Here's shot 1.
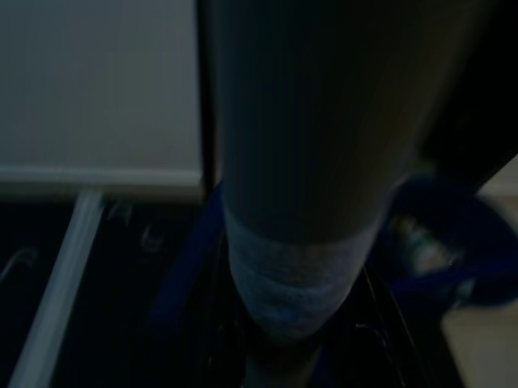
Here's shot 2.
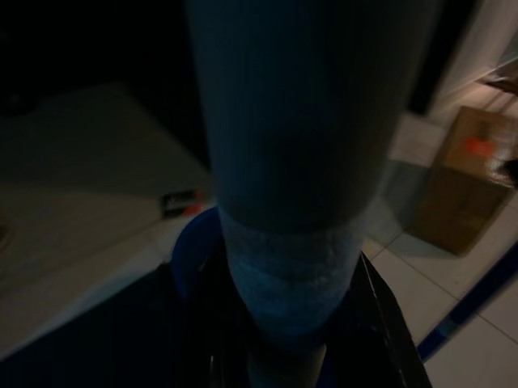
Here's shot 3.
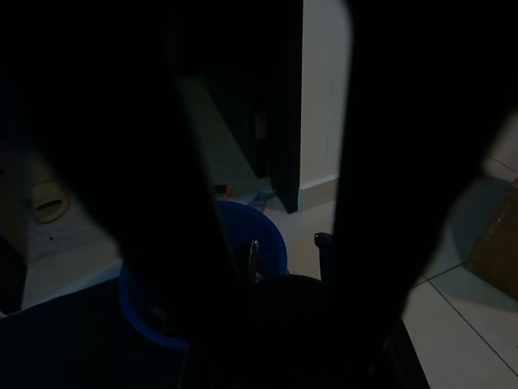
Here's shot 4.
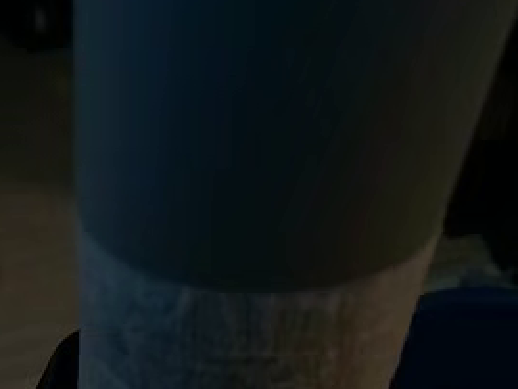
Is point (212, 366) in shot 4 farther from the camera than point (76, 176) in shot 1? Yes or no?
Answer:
No
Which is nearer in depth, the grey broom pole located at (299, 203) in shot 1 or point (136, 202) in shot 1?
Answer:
grey broom pole located at (299, 203) in shot 1
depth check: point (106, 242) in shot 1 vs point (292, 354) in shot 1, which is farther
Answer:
point (106, 242) in shot 1
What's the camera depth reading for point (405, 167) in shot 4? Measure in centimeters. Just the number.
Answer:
5.7
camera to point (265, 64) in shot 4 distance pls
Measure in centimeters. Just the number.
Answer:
5.0
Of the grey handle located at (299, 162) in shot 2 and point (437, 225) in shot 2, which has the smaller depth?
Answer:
grey handle located at (299, 162) in shot 2
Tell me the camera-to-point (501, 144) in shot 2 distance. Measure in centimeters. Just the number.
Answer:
84.5
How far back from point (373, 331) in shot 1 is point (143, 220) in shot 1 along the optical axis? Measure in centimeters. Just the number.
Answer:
78.7
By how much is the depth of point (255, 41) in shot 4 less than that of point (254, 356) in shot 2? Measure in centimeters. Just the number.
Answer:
2.5
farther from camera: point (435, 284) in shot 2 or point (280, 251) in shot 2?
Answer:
point (435, 284) in shot 2
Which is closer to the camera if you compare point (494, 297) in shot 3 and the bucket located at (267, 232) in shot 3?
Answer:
bucket located at (267, 232) in shot 3
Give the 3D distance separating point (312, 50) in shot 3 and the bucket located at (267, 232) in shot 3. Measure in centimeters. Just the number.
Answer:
37.0
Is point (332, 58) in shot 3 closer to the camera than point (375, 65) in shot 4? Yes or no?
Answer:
No
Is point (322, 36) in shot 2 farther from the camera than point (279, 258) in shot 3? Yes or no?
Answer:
No
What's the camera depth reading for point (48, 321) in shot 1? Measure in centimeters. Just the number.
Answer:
69.1
